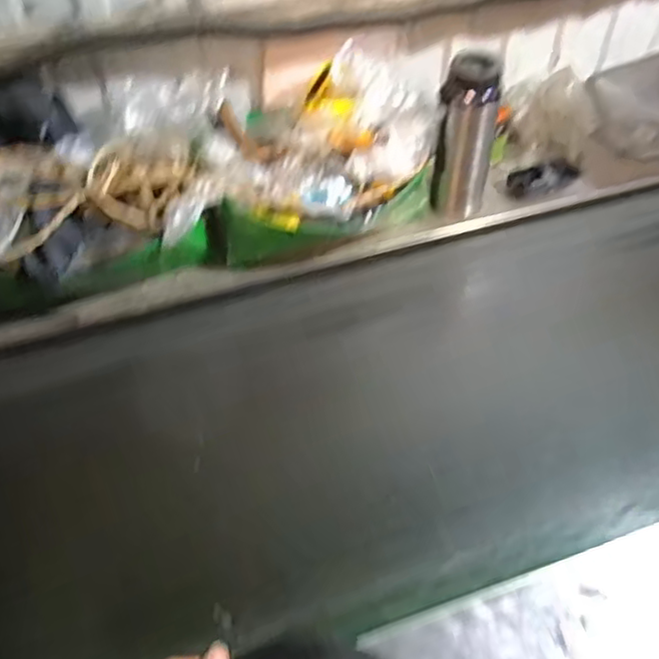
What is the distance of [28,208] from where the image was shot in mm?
788

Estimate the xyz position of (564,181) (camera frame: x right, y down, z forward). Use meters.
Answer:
(0.405, -0.255, 1.123)

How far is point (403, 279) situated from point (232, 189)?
1.036ft

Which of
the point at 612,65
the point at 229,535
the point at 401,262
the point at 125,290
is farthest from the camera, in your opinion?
the point at 612,65

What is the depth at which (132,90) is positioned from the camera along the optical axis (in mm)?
879

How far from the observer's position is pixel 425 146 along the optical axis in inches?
36.82

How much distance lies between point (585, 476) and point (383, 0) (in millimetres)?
675

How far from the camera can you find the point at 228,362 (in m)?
1.06

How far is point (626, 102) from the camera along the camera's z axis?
4.000ft

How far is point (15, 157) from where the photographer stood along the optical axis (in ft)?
2.74

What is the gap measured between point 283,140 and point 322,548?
531 millimetres

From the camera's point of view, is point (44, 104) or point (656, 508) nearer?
point (656, 508)

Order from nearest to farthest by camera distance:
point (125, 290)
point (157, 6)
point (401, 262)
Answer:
point (157, 6), point (125, 290), point (401, 262)

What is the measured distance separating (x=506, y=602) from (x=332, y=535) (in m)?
0.20

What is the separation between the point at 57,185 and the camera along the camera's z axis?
0.81 meters

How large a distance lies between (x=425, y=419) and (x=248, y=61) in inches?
22.53

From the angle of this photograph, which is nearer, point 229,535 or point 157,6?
point 229,535

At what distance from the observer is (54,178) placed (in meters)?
0.83

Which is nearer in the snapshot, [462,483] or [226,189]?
[462,483]

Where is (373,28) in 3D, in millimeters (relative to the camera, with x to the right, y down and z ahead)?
(64, -443, 959)

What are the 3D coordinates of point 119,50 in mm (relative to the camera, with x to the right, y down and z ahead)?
(-274, -365, 852)

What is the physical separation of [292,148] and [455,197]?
279mm

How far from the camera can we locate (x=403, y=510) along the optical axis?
0.72 metres
